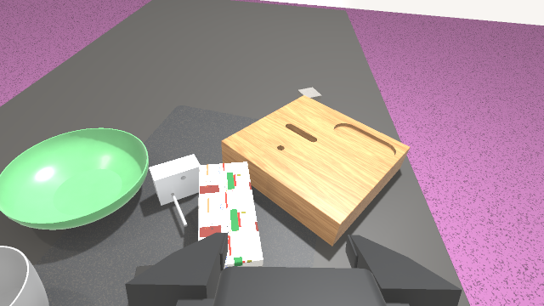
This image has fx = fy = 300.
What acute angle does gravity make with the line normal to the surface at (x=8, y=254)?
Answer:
86 degrees
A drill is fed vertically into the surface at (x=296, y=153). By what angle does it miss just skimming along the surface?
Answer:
90 degrees
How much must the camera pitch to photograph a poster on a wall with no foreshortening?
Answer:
41 degrees
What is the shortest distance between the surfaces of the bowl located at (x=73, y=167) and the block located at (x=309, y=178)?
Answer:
0.103 m
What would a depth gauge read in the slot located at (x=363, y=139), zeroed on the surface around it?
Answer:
0.006 m
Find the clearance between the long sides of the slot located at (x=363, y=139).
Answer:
0.044 m
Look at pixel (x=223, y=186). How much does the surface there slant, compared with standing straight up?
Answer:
90 degrees
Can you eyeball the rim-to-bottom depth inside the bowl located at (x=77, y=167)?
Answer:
0.043 m
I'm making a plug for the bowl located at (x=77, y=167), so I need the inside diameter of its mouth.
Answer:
0.168 m
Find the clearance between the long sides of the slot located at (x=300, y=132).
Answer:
0.014 m
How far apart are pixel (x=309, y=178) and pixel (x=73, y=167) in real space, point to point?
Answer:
0.342 m
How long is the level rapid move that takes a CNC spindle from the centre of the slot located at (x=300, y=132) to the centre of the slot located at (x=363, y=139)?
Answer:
0.099 m
